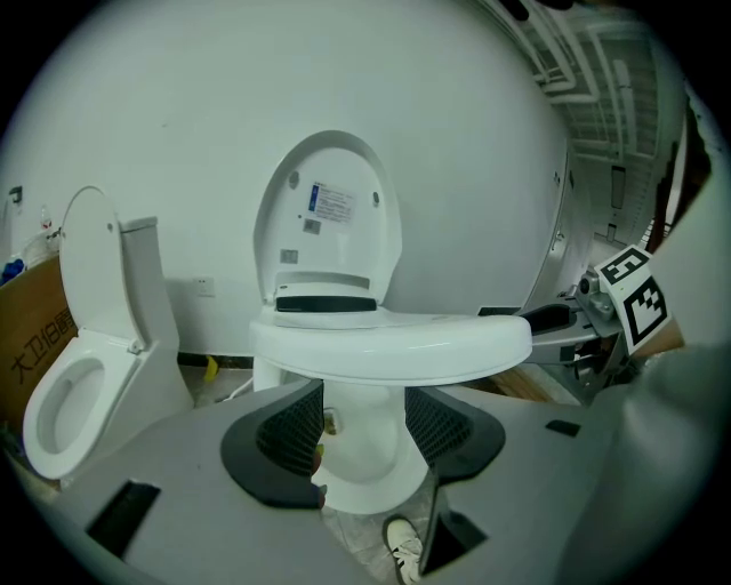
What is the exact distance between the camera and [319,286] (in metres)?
0.52

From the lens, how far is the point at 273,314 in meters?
0.41

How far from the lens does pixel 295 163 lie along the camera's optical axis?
1.314ft

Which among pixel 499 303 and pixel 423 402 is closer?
pixel 423 402

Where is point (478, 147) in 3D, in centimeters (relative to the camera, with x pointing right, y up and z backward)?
(59.0, 74.1, -62.2)

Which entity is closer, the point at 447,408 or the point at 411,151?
the point at 447,408

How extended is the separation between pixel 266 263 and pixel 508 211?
53.82 inches

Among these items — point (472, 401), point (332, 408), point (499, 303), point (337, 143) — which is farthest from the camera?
point (499, 303)

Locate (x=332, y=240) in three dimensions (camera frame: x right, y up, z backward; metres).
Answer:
(-0.091, 0.161, -0.512)

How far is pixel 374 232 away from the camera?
1.832 feet

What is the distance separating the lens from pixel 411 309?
89.3 centimetres

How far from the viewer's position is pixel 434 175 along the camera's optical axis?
0.63 metres

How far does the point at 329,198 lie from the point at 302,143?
7.00 inches

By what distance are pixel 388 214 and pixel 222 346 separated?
35.31 inches

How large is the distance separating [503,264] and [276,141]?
1.47m

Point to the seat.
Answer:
[387,343]

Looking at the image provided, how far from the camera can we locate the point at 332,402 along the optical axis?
508 millimetres

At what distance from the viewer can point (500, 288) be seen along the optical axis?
115.0 cm
